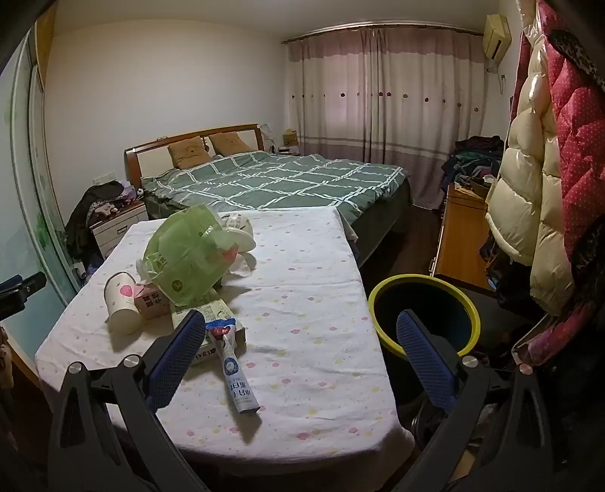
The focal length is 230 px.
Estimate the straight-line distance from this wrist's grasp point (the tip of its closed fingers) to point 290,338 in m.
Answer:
0.177

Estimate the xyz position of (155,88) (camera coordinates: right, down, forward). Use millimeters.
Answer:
(-1569, -1729, 1707)

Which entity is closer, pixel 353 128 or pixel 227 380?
pixel 227 380

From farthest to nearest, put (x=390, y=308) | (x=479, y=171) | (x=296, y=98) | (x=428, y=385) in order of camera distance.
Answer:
(x=296, y=98), (x=479, y=171), (x=390, y=308), (x=428, y=385)

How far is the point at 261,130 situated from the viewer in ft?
10.004

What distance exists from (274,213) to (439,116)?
8.944 ft

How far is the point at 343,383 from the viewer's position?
0.225 meters

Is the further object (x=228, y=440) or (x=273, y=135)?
(x=273, y=135)

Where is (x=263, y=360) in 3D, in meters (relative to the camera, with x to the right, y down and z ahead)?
(-0.045, 0.137, 0.258)

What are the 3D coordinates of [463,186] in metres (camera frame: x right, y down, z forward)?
(1.365, -0.512, 1.557)

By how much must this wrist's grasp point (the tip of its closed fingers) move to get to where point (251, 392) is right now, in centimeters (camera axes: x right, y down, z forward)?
(-4.9, 10.6, 6.4)

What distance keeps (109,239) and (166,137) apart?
1247 millimetres

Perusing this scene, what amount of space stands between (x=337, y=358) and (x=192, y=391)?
0.589ft

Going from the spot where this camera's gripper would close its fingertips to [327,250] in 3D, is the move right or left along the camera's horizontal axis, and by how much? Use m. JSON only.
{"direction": "right", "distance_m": 0.053}

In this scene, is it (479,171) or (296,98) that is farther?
(296,98)

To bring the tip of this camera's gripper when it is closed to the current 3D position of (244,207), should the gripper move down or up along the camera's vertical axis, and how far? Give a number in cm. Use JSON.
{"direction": "up", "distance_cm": 25.9}

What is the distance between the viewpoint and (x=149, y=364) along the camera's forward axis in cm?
6.4

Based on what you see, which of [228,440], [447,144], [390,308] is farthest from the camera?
[447,144]

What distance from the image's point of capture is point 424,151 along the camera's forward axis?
240.0 centimetres

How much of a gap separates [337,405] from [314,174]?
5.901ft

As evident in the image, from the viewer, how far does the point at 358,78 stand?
244.1 cm

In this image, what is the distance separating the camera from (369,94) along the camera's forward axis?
8.116 feet

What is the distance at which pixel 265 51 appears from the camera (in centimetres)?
256.6

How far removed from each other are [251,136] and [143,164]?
1.556 meters

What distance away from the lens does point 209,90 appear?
7.327ft

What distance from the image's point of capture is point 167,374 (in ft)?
0.220

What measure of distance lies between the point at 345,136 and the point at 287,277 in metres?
3.077
